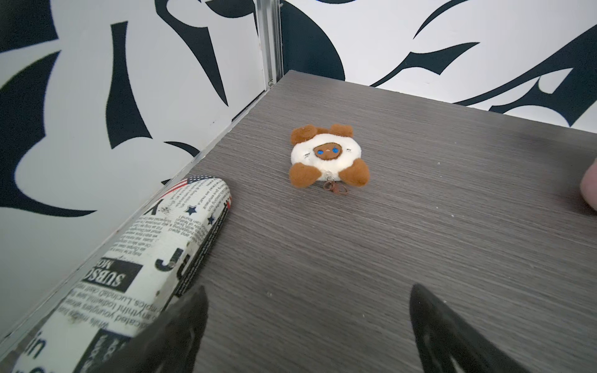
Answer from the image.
Q1. What is the distance between the camera and point (x=77, y=340), in metres? No need to be exact. Answer in JSON.
A1. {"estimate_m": 0.11}

Q2. which of point (x=100, y=265) and point (x=470, y=347) does the camera see from farther away
Answer in JSON.
A2. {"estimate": "point (x=100, y=265)"}

Q3. How far away does point (x=504, y=268) sit from the point where this was shot, in metres? No need to be exact. Answer in JSON.
A3. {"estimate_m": 0.18}

Q4. What's the range from the camera to point (x=529, y=142), in metres? No need to be exact. Answer in JSON.
A4. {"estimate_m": 0.30}

Q5. If you measured from the camera, how much farther would point (x=315, y=126) be than point (x=388, y=241), in metres? No need to be exact. Answer in JSON.
A5. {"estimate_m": 0.12}

